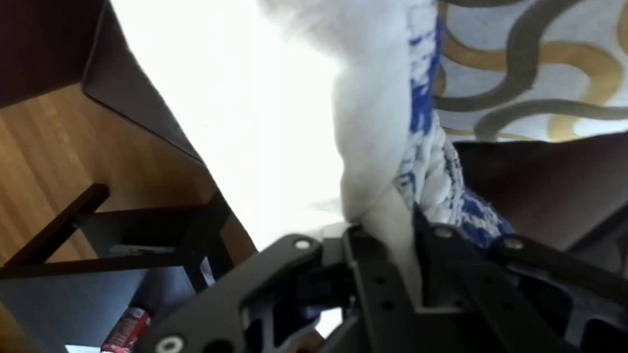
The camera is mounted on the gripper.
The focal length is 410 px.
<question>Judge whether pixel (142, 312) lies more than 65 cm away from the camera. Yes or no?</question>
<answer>yes</answer>
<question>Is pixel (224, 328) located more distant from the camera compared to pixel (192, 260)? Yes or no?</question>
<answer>no</answer>
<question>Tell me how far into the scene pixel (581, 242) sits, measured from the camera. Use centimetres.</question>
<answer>approx. 52.9 cm</answer>
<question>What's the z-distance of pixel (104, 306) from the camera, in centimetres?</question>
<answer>approx. 100.7 cm</answer>
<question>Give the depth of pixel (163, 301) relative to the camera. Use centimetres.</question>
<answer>approx. 96.5 cm</answer>
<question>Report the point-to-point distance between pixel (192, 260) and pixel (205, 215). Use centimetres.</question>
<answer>approx. 19.6 cm</answer>
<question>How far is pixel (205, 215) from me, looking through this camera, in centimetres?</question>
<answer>approx. 109.0 cm</answer>
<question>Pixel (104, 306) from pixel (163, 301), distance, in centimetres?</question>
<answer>approx. 16.8 cm</answer>
